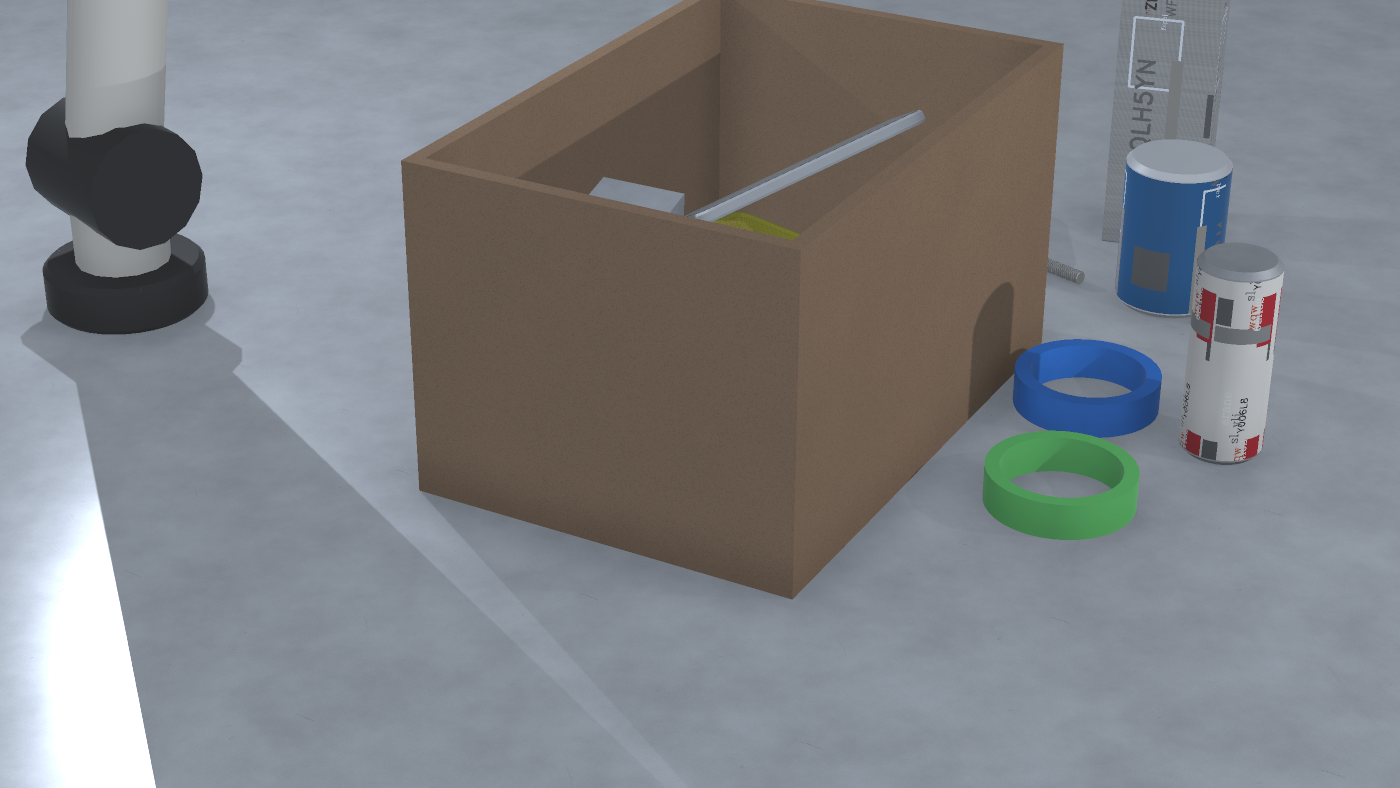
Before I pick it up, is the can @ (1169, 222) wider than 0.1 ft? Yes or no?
yes
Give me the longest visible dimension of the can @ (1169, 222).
Looks like 0.4 ft.
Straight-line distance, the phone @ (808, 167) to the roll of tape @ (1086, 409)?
~0.8 ft
